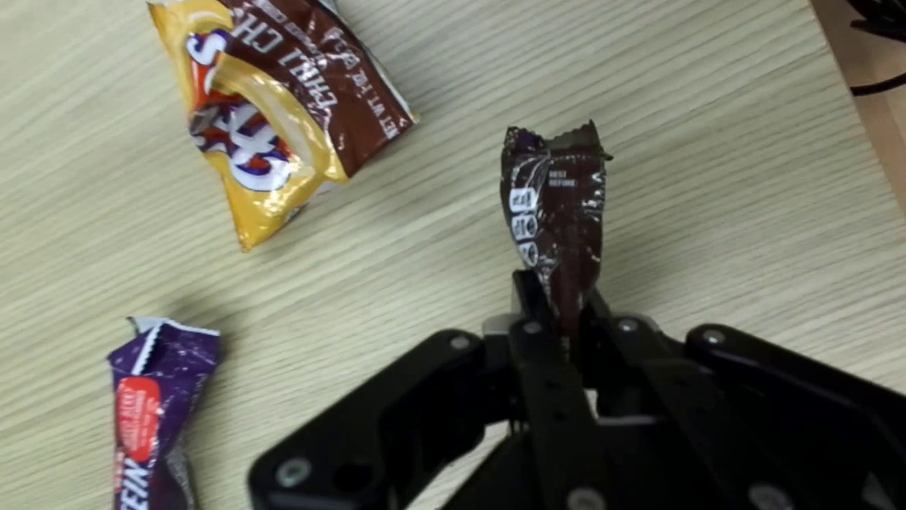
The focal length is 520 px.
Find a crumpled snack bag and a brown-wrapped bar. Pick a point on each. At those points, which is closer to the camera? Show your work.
Crumpled snack bag: at (283, 106), depth ≈ 20.8 cm
Brown-wrapped bar: at (565, 212), depth ≈ 13.7 cm
Compare the depths: 13.7 < 20.8
Closer: brown-wrapped bar
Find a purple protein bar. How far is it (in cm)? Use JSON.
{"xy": [159, 411], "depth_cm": 23.8}
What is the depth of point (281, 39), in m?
0.20
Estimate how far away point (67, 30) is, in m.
0.26
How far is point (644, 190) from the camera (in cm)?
23.2
